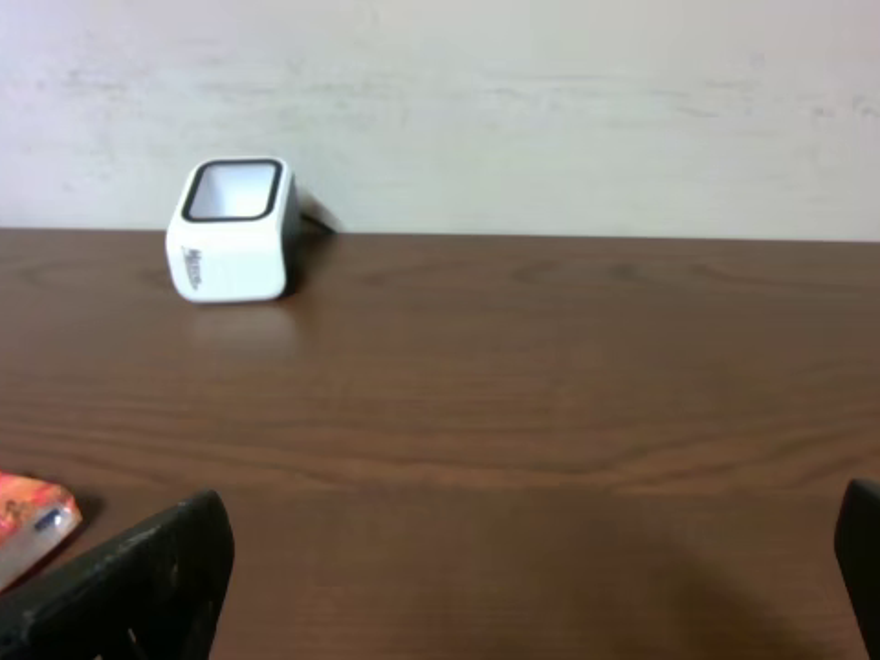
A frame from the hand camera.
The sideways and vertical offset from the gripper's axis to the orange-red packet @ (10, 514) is 22.4 centimetres to the left and 10.9 centimetres down.
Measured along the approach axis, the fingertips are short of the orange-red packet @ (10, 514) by 12.6 centimetres.
